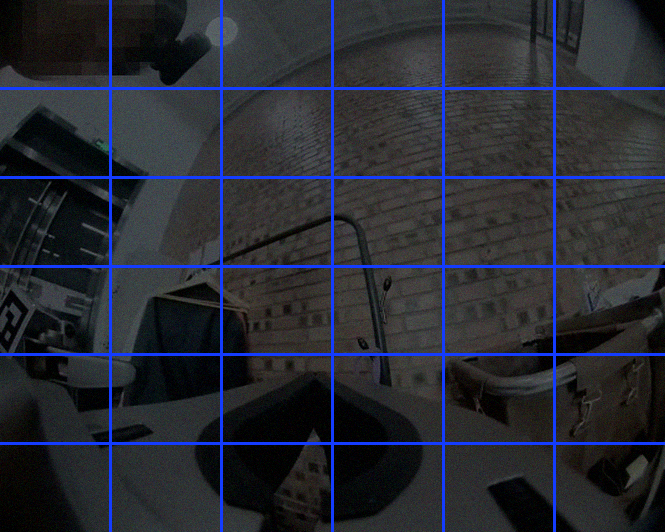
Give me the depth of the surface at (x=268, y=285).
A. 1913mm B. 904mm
B.
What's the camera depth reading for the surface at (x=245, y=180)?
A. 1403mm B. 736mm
A.
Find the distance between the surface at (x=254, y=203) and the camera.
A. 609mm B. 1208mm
B.
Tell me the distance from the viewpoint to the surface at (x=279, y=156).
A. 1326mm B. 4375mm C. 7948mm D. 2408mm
A.
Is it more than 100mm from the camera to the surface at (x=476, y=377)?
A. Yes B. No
A.
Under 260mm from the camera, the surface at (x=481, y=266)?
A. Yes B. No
B.
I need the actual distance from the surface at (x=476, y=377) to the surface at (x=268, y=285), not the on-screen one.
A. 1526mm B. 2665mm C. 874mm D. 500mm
C.
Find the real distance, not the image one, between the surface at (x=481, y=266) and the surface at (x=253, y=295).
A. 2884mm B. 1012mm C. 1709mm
B.
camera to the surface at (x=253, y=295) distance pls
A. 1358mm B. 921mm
B.
